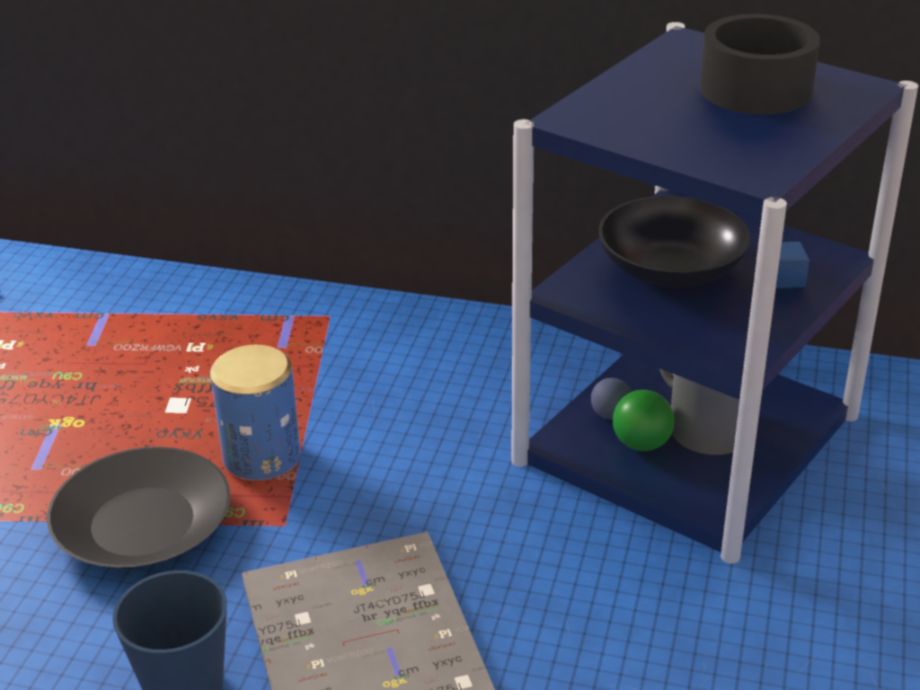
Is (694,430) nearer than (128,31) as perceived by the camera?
Yes

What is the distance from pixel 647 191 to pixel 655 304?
1.167 ft

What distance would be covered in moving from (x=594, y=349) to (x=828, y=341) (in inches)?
11.68

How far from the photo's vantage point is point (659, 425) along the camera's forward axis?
1309 mm

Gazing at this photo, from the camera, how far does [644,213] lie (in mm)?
1324

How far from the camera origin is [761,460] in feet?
4.36

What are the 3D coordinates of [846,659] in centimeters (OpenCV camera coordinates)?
(31.1, 25.3, 115.1)

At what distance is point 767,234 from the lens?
1055 millimetres

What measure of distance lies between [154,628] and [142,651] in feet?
0.26

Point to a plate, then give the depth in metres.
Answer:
(138, 507), 1.309 metres

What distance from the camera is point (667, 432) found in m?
1.32

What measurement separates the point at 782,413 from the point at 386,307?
45.1 centimetres

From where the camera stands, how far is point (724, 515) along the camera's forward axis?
4.162 ft

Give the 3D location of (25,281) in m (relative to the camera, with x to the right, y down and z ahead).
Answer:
(-0.496, -0.072, 1.636)

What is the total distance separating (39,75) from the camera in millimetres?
1691

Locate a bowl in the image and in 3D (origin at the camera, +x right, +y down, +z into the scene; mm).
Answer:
(673,240), at (196, -96, 1320)

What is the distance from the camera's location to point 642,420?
4.289 feet

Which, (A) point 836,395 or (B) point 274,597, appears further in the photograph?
(A) point 836,395
